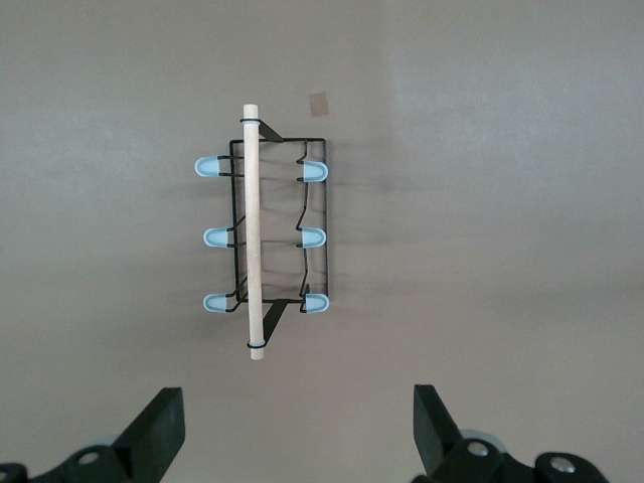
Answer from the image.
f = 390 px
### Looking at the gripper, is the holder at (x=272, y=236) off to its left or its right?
Looks like left.

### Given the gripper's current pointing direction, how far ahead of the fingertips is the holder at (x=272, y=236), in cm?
Approx. 40 centimeters.

